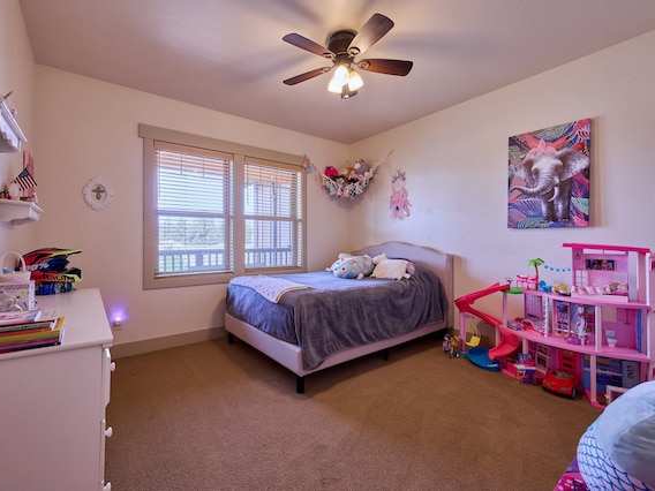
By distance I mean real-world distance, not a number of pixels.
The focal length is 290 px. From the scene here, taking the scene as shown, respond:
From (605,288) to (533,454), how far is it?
1.32 meters

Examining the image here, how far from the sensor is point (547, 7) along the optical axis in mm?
1927

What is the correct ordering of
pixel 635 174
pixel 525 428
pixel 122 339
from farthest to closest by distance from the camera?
pixel 122 339 > pixel 635 174 > pixel 525 428

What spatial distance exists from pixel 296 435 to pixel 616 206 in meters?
2.85

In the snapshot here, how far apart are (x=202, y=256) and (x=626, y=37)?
410cm

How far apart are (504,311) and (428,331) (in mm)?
750

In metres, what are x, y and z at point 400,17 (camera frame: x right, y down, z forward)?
(0.48, -1.50, 1.97)

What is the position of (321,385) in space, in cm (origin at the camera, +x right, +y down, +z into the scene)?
(-6, 111, 232)

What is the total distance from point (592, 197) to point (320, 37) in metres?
2.48

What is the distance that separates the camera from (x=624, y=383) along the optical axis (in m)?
2.15

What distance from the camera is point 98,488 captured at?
96cm

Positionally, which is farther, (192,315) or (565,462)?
(192,315)

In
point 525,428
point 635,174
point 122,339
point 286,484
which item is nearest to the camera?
point 286,484

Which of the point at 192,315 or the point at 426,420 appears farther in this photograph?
the point at 192,315

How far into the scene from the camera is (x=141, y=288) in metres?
2.86

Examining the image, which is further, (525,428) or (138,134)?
(138,134)

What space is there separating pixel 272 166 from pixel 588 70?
3133mm

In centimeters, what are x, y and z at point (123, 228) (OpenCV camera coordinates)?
(-199, -16, 278)

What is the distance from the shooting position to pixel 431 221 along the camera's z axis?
3535 mm

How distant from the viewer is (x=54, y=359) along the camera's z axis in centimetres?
89

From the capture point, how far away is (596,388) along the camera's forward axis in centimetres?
220

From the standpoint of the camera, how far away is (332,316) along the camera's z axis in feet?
7.70

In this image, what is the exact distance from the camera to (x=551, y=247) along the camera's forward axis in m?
2.68
